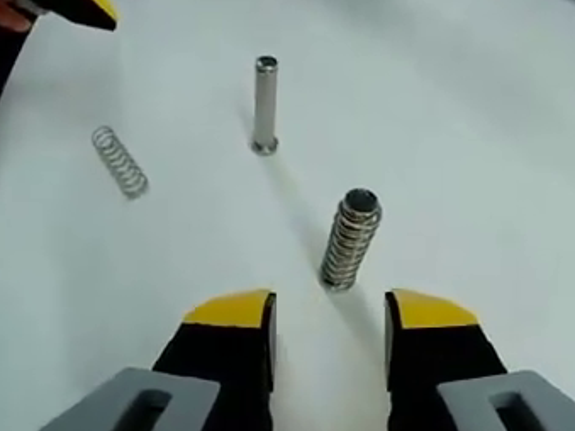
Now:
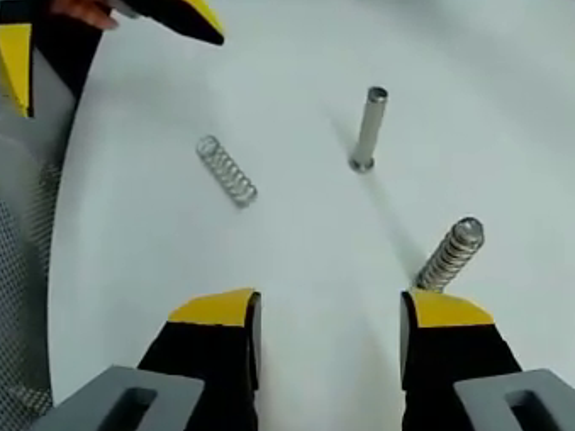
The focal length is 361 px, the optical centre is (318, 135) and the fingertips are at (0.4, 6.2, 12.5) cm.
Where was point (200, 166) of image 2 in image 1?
[96, 159]
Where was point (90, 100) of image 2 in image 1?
[7, 103]
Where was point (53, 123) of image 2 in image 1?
out of view
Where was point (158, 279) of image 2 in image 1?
[51, 280]
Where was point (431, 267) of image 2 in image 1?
[330, 253]
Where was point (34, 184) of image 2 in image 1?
out of view
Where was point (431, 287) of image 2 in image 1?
[341, 277]
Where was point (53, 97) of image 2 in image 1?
out of view
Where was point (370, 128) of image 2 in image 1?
[265, 103]
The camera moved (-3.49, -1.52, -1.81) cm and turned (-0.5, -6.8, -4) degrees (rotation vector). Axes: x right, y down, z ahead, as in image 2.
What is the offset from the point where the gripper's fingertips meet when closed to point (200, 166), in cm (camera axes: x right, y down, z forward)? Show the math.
Same point in image 1: (96, 159)
Lens distortion: too large to triangulate
Depth ~ 21.9 cm
Right of the camera ~ -7.5 cm
Down from the camera ~ 2.0 cm
From the fingertips = (right, down, depth) - fingertips = (-7.5, 2.0, 21.9) - (0.4, 6.2, 12.5) = (-7.9, -4.2, 9.4) cm
Would the fingertips close on that exact spot? no
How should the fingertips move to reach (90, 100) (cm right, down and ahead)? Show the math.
Same point in image 1: (7, 103)
Lens distortion: too large to triangulate
Depth ~ 25.6 cm
Right of the camera ~ -19.0 cm
Down from the camera ~ -2.9 cm
From the fingertips = (right, down, depth) - fingertips = (-19.0, -2.9, 25.6) - (0.4, 6.2, 12.5) = (-19.4, -9.1, 13.1) cm
Would the fingertips close on that exact spot? no
